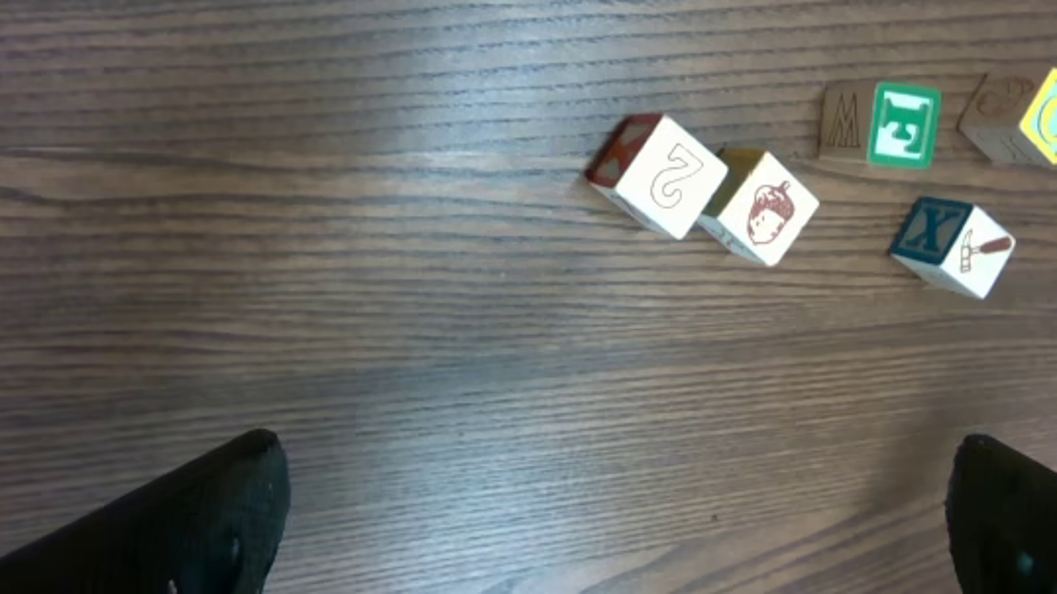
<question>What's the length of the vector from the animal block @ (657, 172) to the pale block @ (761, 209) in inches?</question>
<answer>1.6 inches</answer>
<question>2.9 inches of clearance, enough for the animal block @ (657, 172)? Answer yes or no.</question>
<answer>yes</answer>
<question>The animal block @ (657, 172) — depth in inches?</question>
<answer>8.1 inches</answer>
